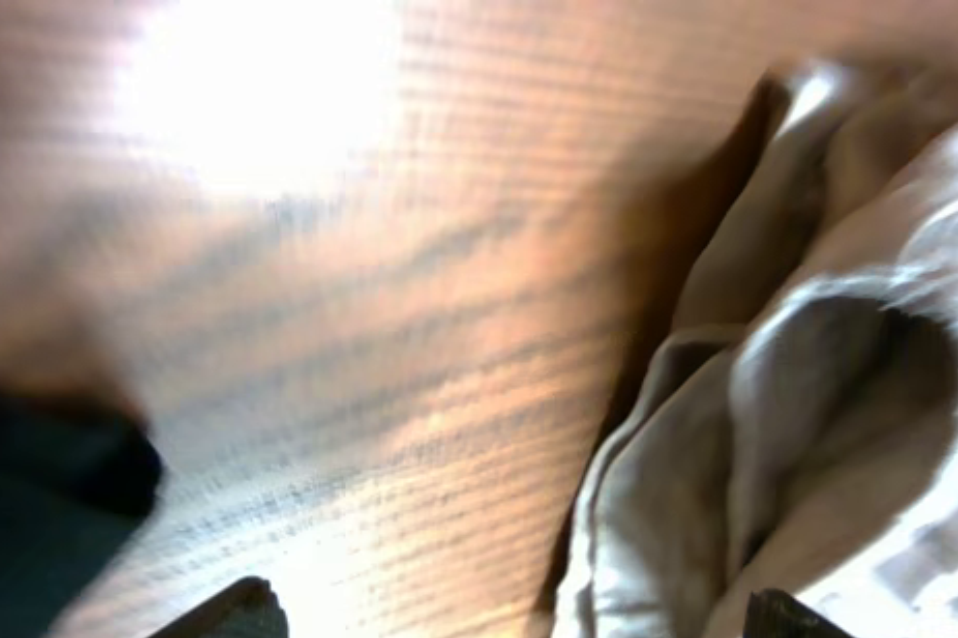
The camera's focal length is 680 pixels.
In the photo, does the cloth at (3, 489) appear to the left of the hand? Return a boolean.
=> true
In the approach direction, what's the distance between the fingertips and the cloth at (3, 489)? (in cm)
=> about 2.6 cm
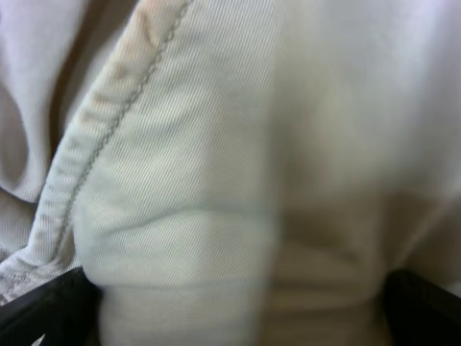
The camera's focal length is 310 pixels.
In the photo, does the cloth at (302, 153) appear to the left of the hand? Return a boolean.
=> false
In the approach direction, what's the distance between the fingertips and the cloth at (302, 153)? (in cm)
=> about 1.2 cm
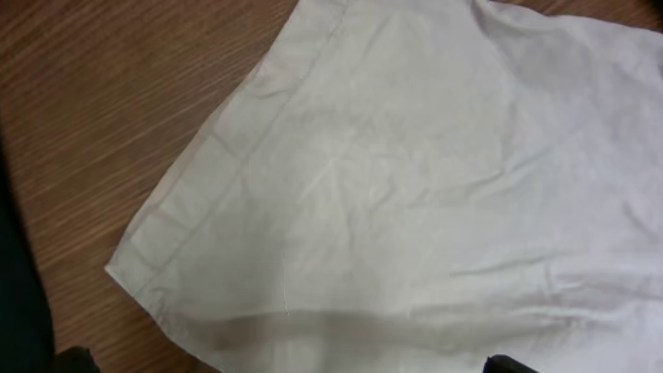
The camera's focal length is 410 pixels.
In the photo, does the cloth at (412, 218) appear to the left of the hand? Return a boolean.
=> false
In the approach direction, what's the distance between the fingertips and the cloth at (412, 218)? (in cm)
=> about 15.7 cm
